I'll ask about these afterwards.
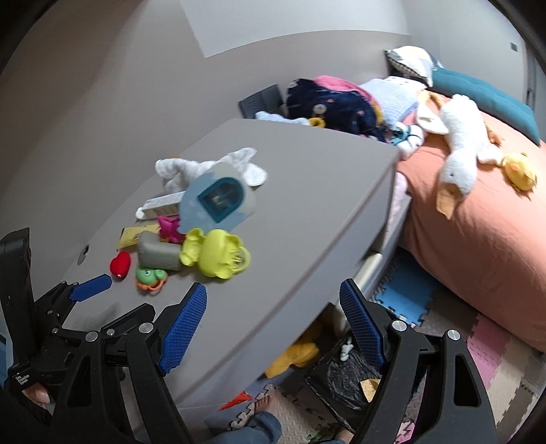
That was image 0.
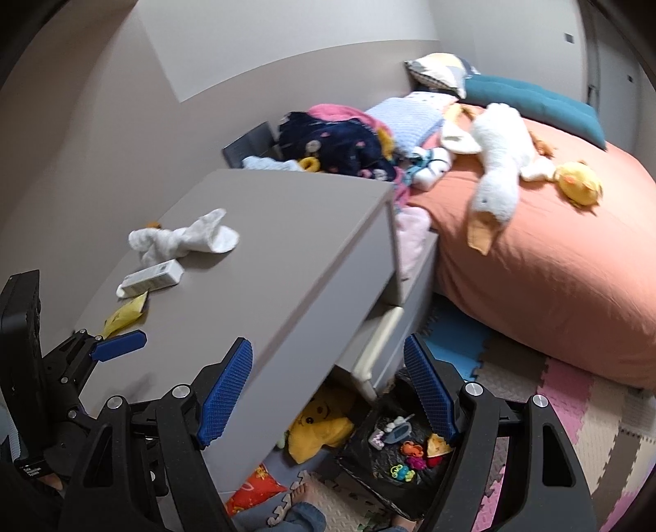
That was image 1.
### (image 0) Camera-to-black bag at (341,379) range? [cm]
63.8

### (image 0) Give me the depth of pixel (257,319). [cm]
18.9

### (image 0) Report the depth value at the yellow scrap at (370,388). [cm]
57.0

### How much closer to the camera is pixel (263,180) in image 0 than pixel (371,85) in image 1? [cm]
63.8

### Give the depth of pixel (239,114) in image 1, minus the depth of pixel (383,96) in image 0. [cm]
-10.4

